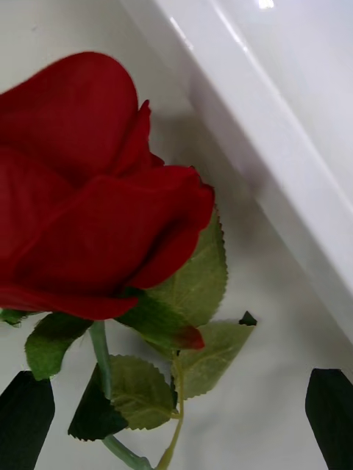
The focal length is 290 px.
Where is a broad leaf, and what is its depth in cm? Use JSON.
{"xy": [200, 372], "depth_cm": 12.2}
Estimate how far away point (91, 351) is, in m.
0.13
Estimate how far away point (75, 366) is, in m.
0.14
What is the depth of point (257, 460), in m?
0.14
